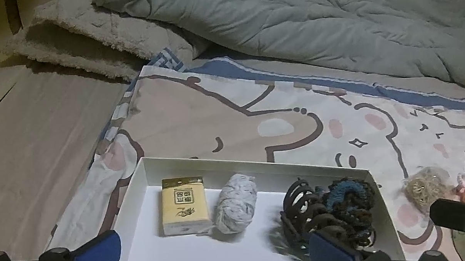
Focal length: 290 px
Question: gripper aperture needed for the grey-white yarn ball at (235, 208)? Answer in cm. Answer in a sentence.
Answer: Edge to edge, the grey-white yarn ball at (235, 208) spans 4.5 cm.

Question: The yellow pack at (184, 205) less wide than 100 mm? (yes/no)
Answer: yes

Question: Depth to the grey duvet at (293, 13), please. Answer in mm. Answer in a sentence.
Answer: Measured from the camera, the grey duvet at (293, 13) is 678 mm away.

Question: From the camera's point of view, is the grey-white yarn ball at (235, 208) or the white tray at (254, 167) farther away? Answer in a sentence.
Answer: Between the white tray at (254, 167) and the grey-white yarn ball at (235, 208), the more distant from the lens is the white tray.

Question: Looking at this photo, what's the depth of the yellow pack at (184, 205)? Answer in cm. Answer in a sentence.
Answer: The camera sees the yellow pack at (184, 205) at a depth of 33.6 cm.

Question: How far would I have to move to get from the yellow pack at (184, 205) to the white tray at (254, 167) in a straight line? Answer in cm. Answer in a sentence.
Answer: The actual distance between the yellow pack at (184, 205) and the white tray at (254, 167) is close to 10.3 cm.

